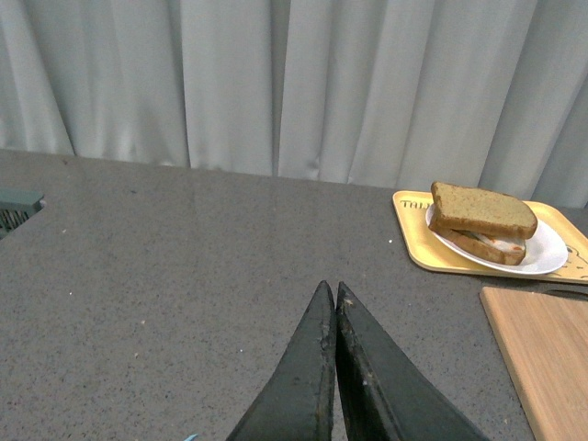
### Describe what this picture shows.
A dark gripper points out over a speckled grey tabletop, with a sandwich on a white plate in a yellow tray and a wooden board at the right, and a pale grey curtain behind.

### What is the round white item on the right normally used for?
Holding or serving food

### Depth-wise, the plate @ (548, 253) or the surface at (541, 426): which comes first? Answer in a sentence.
Between the plate @ (548, 253) and the surface at (541, 426), the lens is nearest to the surface at (541, 426).

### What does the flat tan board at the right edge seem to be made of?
It seems to be made of wood.

